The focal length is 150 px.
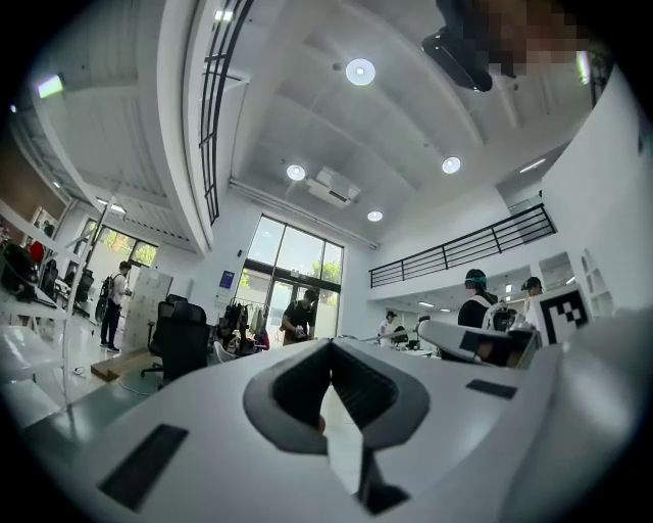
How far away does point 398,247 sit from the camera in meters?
4.984

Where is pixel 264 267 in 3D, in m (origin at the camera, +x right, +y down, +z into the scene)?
(-1.764, 0.173, 4.200)

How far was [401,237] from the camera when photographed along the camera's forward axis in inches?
197.16

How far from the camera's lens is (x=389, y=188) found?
4645 mm

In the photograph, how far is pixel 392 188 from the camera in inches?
181.73

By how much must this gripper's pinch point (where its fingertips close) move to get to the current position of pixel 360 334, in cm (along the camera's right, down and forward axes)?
(113.8, 242.9, 472.2)

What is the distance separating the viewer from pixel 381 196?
4.975 metres

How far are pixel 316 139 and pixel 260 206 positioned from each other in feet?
8.565

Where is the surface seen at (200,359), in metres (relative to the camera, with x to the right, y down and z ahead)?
(-1.016, 0.790, 0.903)

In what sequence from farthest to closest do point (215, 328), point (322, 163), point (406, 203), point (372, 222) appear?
1. point (372, 222)
2. point (406, 203)
3. point (322, 163)
4. point (215, 328)

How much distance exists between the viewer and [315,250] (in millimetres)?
5311

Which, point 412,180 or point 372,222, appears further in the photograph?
point 372,222

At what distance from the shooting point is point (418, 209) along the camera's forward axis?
4789 mm

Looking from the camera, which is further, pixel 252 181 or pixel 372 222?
pixel 372 222

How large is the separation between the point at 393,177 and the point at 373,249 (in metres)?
2.781

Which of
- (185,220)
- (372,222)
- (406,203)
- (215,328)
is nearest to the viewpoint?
(185,220)

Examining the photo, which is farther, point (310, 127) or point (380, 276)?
point (380, 276)

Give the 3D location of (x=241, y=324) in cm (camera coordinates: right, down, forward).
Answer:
(-169.5, 125.9, 270.2)

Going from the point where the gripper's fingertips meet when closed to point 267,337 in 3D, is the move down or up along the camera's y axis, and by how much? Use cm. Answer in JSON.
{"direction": "down", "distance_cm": 179.8}

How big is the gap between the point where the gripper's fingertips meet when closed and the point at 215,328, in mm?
4005

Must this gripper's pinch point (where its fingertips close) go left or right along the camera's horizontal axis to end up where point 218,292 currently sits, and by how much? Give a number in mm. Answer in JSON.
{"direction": "left", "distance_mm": 2604}

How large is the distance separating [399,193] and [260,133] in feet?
15.345

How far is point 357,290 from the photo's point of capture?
17.485 ft

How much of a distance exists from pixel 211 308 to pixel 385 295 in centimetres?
493.6

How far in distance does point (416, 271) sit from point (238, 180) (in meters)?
5.986

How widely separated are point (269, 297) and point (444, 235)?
5220 mm

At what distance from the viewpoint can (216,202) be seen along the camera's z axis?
3.212 m
